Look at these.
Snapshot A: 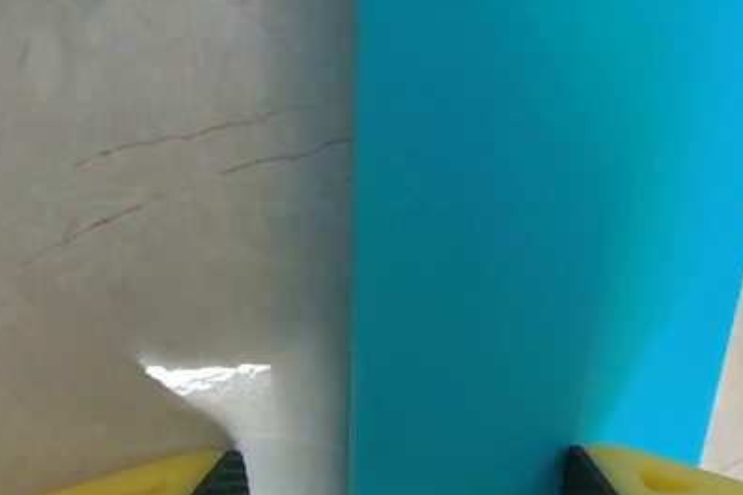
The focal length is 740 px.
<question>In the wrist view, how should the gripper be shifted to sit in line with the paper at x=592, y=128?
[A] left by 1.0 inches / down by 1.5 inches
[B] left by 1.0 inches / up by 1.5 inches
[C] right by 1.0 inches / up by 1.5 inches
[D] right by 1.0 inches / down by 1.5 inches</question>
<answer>[C] right by 1.0 inches / up by 1.5 inches</answer>
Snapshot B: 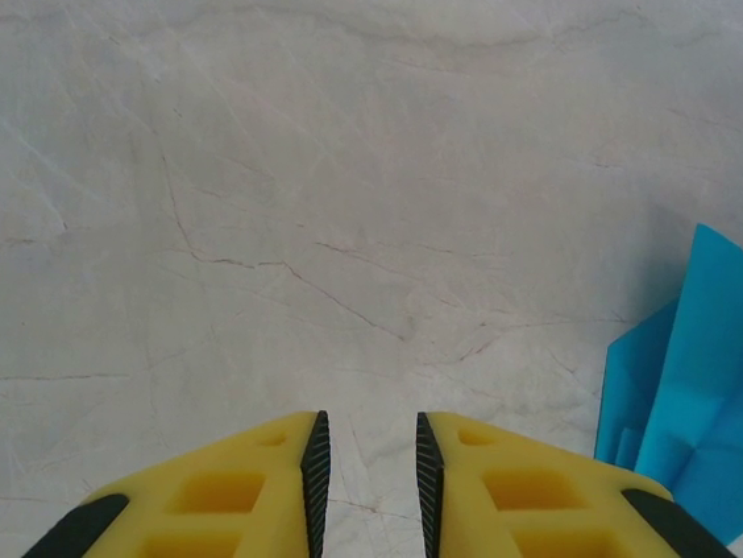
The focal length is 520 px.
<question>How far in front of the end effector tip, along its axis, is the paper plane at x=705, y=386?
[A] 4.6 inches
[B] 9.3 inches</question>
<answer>[A] 4.6 inches</answer>
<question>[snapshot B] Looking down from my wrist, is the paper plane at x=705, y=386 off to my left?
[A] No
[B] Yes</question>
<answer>[A] No</answer>
